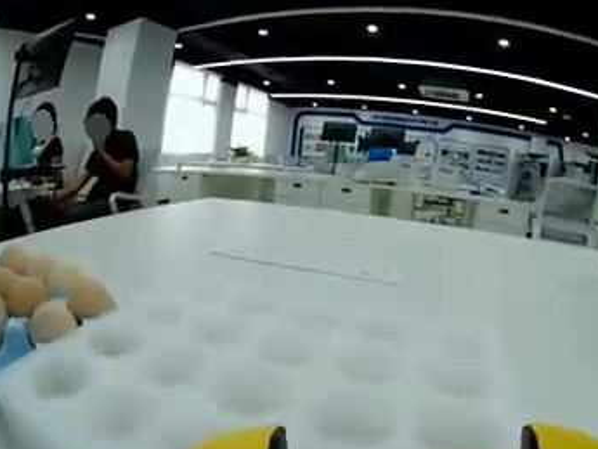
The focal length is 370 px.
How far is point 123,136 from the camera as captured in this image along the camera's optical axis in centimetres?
214.1

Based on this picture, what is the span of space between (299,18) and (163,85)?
1950 mm

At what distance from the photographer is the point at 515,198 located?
9.554 feet

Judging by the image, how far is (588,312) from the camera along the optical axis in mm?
351

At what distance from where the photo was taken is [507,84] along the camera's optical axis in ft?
15.146

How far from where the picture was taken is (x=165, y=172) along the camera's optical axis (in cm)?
347.8

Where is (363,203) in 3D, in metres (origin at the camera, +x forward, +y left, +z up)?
(2.728, -0.479, 0.157)

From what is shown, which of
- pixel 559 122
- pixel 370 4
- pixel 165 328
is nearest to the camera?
pixel 165 328

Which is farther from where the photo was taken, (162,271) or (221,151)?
(221,151)

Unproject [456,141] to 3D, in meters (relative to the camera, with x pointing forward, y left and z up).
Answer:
(5.148, -2.345, 1.327)

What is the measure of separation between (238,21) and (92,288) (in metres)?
4.977

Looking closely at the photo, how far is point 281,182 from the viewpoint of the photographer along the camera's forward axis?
2964mm

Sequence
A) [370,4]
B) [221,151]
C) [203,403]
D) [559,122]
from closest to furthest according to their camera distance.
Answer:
[203,403] → [370,4] → [559,122] → [221,151]

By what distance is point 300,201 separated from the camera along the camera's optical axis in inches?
114.74

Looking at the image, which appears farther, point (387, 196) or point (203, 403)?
point (387, 196)

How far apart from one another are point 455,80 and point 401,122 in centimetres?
109.0

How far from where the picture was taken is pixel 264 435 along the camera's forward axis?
0.104 m

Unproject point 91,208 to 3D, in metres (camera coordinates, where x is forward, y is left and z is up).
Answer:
(1.841, 1.199, 0.114)

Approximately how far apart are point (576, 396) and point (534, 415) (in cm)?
5.2

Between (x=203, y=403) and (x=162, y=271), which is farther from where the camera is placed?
(x=162, y=271)

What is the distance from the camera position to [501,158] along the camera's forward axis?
4.875 m

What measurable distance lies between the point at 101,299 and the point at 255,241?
409mm

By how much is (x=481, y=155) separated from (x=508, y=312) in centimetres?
540.6
